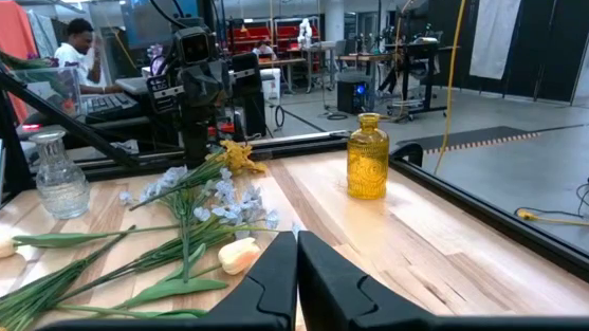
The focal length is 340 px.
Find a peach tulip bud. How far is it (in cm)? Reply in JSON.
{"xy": [239, 252], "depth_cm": 37.6}
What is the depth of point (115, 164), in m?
0.71
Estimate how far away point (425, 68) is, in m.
4.49
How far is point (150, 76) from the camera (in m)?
0.51
